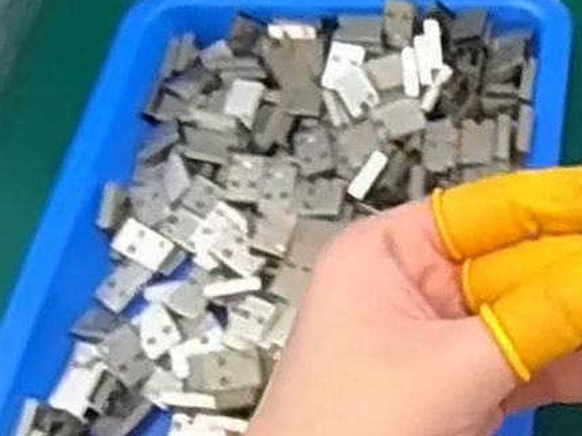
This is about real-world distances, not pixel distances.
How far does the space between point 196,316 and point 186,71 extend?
0.342 feet

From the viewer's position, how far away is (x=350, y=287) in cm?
25.0

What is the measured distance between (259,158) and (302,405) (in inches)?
6.14

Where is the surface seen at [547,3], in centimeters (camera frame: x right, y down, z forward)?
(9.2, -7.8, 36.6)

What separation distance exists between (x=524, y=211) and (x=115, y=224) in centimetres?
18.0

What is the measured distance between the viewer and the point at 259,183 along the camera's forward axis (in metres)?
0.379

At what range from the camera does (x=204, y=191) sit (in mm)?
380

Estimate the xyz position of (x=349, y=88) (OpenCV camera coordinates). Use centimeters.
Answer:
(2.2, -4.7, 38.4)

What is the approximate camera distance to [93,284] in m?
0.386

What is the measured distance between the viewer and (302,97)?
390 mm

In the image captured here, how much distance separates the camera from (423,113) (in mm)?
374

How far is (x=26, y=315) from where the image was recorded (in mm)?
371

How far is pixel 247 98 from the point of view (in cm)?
39.6

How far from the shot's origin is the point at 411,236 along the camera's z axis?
0.255 meters

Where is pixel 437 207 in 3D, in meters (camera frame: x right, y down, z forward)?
(0.036, -0.002, 0.257)
